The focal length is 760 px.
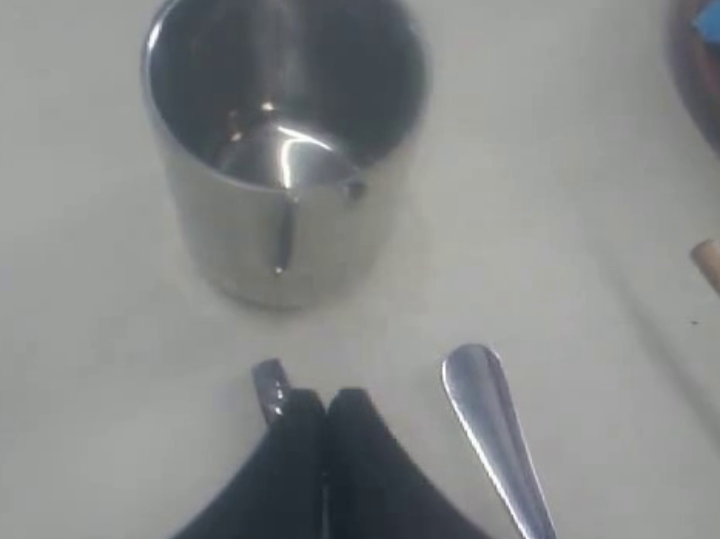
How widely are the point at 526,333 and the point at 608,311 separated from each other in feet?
0.091

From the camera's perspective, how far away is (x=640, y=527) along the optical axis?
21.5 cm

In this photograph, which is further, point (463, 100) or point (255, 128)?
point (463, 100)

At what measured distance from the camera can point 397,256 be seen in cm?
24.3

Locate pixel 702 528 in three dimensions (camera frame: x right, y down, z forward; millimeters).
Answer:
(94, 72, 216)

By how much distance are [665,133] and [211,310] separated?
0.560 feet

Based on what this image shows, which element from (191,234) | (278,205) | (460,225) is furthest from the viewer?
(460,225)

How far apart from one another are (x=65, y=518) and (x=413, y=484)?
14.7 centimetres

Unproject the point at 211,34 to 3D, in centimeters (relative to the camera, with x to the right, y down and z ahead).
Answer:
(-3.7, -5.8, 18.7)

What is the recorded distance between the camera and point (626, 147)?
27.1 centimetres

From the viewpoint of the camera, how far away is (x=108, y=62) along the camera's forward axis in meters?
0.265

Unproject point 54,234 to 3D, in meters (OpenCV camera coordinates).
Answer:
(-0.096, -0.011, 0.236)

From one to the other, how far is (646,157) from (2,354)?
0.219 m

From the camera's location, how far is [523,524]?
0.687 feet

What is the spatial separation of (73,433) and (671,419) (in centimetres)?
17.2

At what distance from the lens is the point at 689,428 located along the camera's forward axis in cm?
22.9

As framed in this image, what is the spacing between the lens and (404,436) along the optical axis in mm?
219

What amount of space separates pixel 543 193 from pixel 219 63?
0.120 metres

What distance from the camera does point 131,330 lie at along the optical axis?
0.738 ft

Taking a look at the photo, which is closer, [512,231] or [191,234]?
[191,234]

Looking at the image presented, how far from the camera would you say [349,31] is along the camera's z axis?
0.634ft

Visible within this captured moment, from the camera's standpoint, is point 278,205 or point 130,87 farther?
point 130,87

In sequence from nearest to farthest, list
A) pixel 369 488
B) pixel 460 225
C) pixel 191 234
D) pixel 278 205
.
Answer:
pixel 369 488 → pixel 278 205 → pixel 191 234 → pixel 460 225
